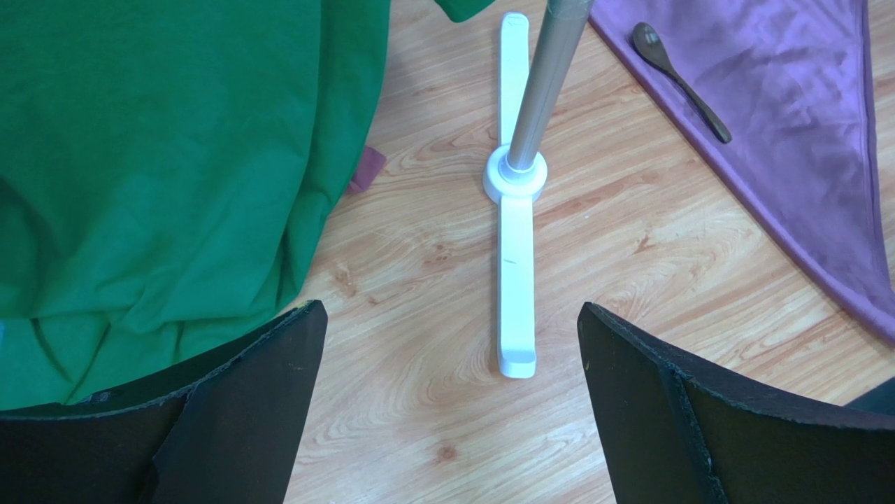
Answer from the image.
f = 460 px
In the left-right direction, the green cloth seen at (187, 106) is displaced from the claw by 16 cm to the left.
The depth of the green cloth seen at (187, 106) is 27 cm.
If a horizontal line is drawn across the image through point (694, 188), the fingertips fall below it.
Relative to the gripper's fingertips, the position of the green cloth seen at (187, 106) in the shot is higher.
